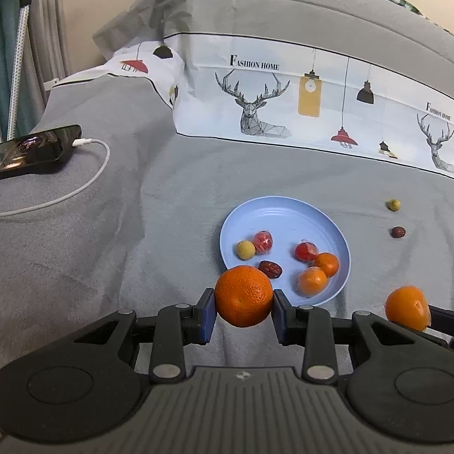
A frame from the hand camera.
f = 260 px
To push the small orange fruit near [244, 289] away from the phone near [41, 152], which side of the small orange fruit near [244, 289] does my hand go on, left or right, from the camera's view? left
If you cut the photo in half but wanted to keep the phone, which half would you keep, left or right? left
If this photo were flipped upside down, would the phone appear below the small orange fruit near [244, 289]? yes
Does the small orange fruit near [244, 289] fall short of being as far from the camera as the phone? yes
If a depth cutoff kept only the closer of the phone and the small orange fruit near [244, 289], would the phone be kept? no
